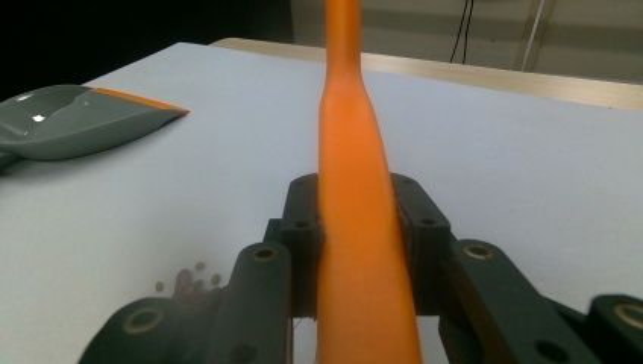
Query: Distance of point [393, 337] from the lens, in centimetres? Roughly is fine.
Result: ~6 cm
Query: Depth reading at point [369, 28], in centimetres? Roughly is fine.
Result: ~142 cm
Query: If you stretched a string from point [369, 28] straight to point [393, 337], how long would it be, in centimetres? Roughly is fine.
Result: ~154 cm
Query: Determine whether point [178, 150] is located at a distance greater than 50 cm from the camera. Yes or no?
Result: no
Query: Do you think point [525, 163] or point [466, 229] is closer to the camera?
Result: point [466, 229]
